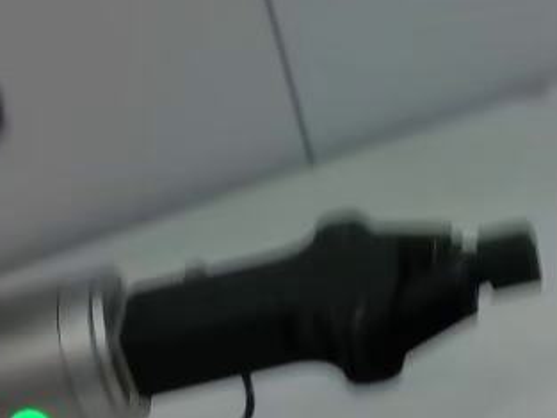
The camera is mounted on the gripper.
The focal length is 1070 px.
The camera sees pixel <369, 54> at a depth of 867 millimeters.
Given pixel <157, 244> and pixel <223, 312>, the farther one from the lens is pixel <157, 244>.
The distance from the camera to pixel <543, 164> comes out to 738 millimeters.
